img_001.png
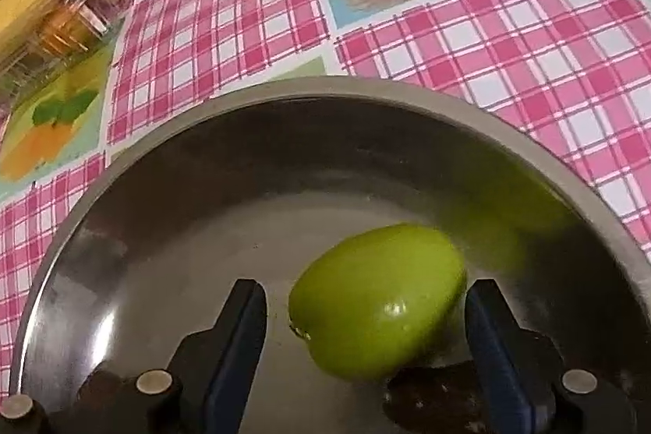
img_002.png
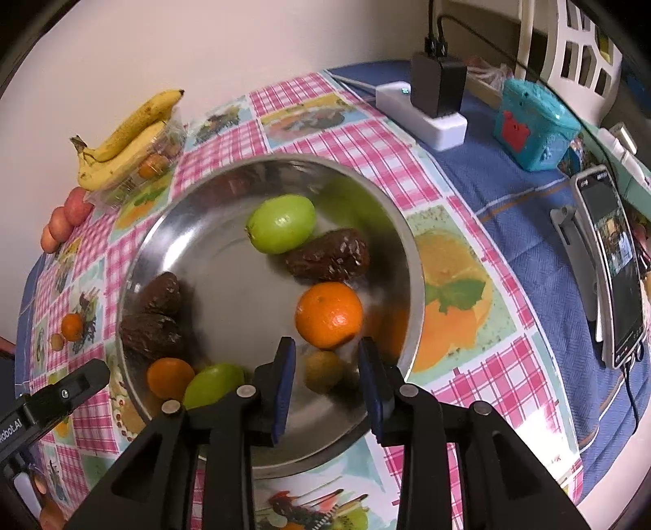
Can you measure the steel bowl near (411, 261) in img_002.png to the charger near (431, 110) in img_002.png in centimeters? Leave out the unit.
17.2
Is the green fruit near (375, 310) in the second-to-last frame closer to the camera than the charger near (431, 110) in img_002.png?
yes
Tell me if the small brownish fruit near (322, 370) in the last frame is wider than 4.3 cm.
no
